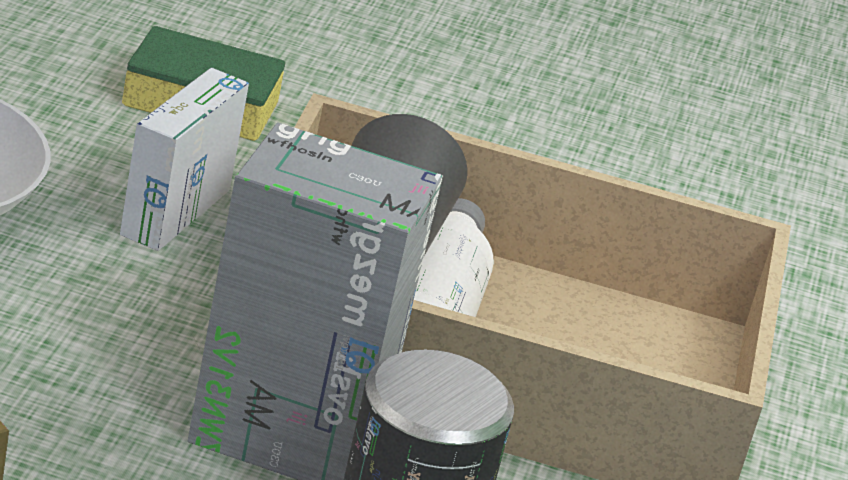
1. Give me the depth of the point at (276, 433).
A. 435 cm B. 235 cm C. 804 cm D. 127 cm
D
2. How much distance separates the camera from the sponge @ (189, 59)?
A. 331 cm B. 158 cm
B
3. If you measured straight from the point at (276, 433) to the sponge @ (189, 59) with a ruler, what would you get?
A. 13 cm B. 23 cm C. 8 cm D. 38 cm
D
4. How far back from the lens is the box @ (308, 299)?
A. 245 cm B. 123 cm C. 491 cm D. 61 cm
B
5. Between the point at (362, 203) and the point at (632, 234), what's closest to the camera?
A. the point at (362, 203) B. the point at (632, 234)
A
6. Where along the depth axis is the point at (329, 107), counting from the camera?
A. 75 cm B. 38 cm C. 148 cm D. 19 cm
C
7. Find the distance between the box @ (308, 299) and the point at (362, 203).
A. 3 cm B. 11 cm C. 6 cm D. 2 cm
C
